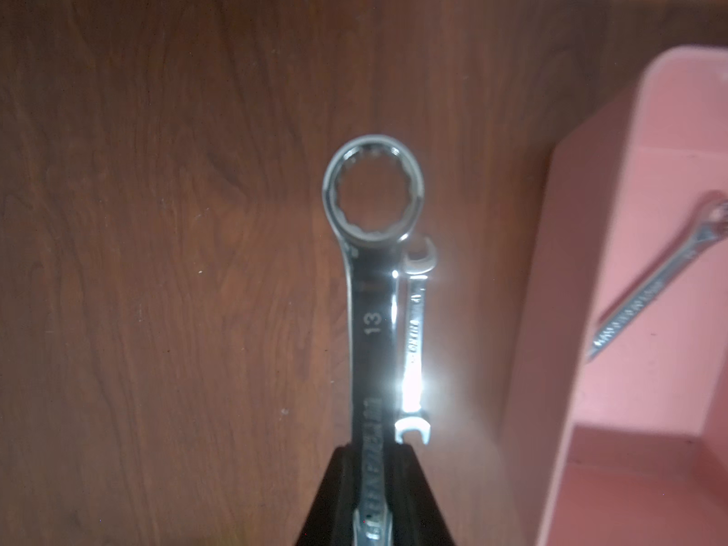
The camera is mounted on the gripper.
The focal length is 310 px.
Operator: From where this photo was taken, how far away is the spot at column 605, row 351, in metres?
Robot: 0.206 metres
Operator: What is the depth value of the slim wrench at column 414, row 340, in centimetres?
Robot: 22.4 centimetres
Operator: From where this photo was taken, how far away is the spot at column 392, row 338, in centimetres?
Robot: 8.2 centimetres
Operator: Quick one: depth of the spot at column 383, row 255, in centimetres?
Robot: 7.6 centimetres
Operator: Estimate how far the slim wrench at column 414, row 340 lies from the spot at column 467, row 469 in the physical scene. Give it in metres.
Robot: 0.110 metres
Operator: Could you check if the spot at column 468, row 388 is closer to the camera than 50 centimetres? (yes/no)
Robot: yes
